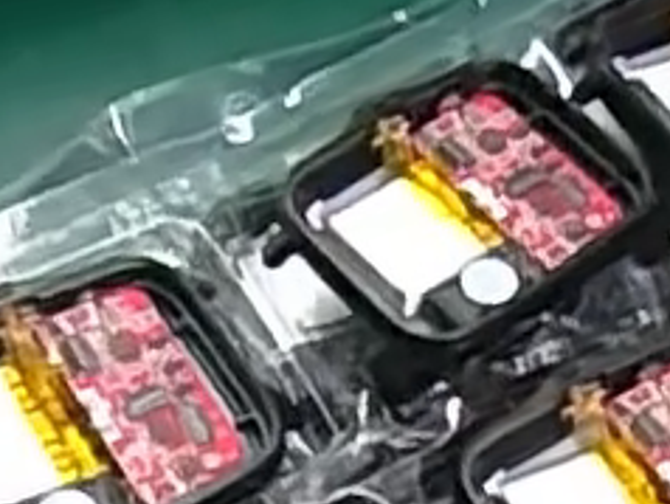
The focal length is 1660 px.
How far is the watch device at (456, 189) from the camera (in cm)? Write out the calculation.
Opposite edges: (345, 300), (582, 112)
True span ≈ 4.0 cm
Span in pixels = √((582 − 345)² + (300 − 112)²) = 303 px
Distance = focal length × true span / span in pixels = 1660 × 4.0 / 303 = 21.9 cm
